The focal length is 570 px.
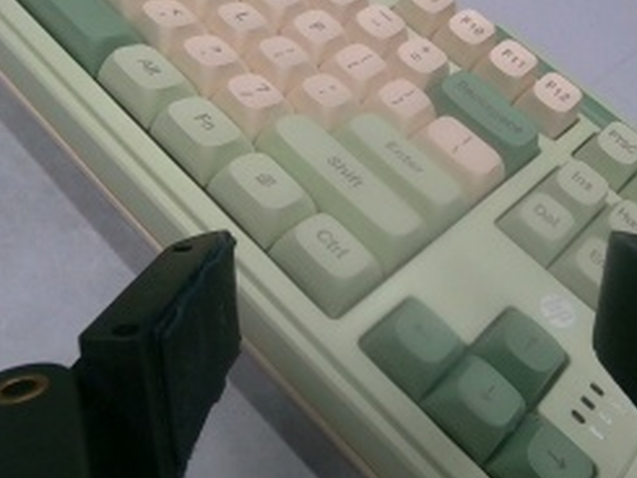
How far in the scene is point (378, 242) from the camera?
0.454 ft

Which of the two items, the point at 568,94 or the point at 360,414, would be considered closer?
the point at 360,414

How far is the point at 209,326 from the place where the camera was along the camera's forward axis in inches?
3.37

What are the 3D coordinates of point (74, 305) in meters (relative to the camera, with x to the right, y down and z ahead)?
(-0.058, 0.016, 0.141)

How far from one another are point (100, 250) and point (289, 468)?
0.074 meters

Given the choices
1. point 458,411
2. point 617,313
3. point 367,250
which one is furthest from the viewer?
point 367,250

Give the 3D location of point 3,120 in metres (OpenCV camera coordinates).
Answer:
(-0.089, -0.034, 0.170)

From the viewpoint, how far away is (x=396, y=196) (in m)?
0.145

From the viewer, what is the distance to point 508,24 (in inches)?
11.19

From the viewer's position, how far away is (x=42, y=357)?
0.132 m

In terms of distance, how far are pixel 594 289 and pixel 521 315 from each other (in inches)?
1.05

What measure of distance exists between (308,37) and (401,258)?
0.266 ft

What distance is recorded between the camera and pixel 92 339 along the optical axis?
0.067 metres

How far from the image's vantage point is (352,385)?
122 mm

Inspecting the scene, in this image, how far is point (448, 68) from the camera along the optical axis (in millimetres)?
190

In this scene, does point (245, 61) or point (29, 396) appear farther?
point (245, 61)

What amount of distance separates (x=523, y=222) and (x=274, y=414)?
8.3 cm

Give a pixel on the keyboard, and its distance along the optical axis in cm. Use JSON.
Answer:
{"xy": [344, 162], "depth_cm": 15.0}
